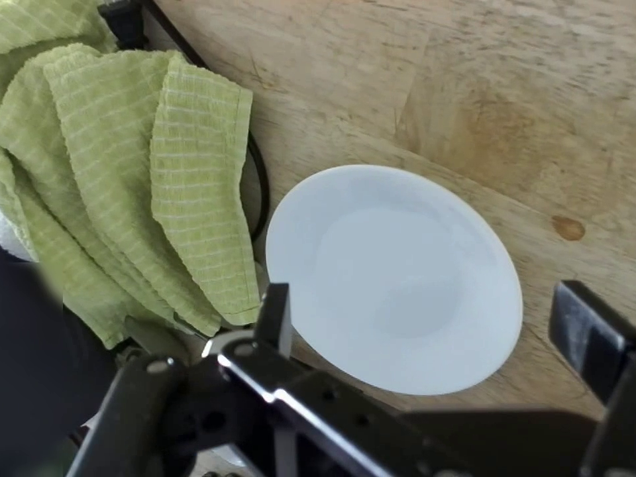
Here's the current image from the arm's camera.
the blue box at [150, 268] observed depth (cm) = no blue box in this image
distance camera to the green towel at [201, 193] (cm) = 33.1
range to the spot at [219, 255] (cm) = 35.0
